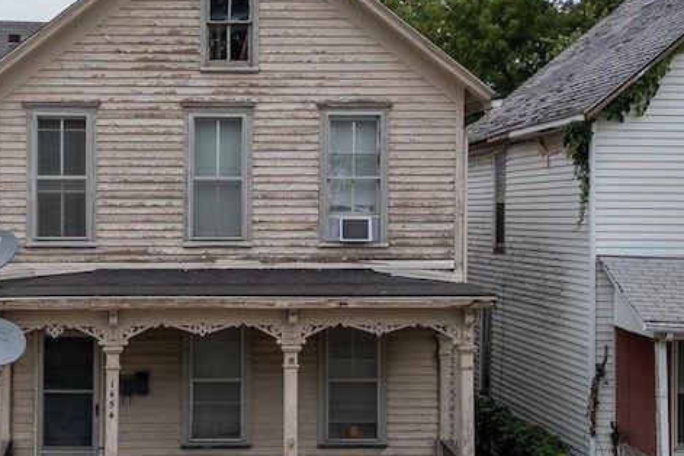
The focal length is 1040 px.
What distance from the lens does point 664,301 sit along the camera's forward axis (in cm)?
1361

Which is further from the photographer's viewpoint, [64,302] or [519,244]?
[519,244]

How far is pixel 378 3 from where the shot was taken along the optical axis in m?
14.7

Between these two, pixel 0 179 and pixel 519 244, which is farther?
pixel 519 244

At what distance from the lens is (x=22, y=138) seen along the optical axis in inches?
555

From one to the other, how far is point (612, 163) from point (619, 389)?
3.07 meters

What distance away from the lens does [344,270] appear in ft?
48.3

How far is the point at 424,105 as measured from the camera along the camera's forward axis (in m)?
15.1

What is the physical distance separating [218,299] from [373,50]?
4.41 metres

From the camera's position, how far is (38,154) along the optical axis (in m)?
14.2

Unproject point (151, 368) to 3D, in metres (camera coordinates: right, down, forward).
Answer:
(-2.68, 1.98, 14.49)

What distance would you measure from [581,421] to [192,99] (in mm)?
7137

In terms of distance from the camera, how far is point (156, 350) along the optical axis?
47.5ft

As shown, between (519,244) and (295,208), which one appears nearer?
(295,208)

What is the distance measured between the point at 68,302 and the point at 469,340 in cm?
516

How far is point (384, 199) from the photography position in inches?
589

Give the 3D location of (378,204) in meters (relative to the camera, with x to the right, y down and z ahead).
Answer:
(0.50, -0.34, 15.00)

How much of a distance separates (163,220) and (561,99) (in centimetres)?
642

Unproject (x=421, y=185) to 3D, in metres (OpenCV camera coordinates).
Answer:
(1.11, -0.61, 15.05)

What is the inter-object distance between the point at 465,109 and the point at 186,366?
5.49 metres

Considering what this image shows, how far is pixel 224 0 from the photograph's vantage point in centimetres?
1462
